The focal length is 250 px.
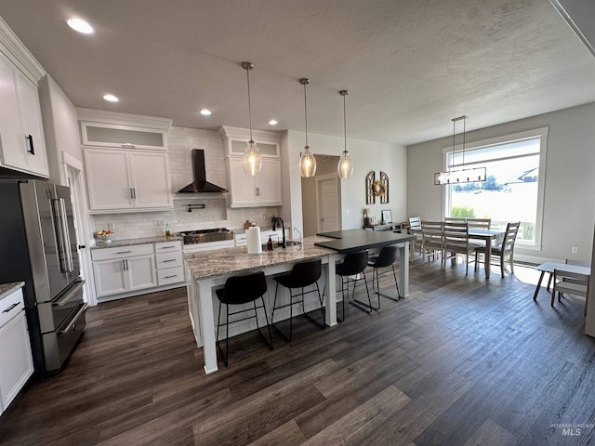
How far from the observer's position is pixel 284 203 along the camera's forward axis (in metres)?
5.26

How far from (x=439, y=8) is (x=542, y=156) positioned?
452 centimetres

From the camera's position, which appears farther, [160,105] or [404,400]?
[160,105]

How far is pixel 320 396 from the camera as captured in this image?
182 cm

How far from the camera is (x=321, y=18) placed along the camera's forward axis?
194 centimetres

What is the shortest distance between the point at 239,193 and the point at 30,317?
3.27 m

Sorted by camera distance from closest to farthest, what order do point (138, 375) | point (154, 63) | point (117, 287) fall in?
point (138, 375), point (154, 63), point (117, 287)

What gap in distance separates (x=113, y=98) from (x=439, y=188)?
6805mm

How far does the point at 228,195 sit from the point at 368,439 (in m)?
4.30

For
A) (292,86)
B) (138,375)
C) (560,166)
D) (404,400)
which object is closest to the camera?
(404,400)

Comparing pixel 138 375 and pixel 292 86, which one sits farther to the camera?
pixel 292 86

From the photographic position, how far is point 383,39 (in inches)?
87.7

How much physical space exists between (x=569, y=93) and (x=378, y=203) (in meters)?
3.73

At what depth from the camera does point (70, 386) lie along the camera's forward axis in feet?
6.58

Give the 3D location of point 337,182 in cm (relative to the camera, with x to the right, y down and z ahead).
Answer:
(98, -98, 593)

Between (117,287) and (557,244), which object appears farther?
(557,244)

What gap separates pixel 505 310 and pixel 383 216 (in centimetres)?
379

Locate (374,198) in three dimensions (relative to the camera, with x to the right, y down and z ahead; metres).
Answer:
(2.01, -0.64, 6.43)

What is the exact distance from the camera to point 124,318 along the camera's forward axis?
315 centimetres

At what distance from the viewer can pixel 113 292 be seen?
3670 millimetres

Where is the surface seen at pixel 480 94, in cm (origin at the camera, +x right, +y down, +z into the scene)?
(264, -186, 355)

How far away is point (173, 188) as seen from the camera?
4531 mm

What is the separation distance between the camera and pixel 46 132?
8.89 ft
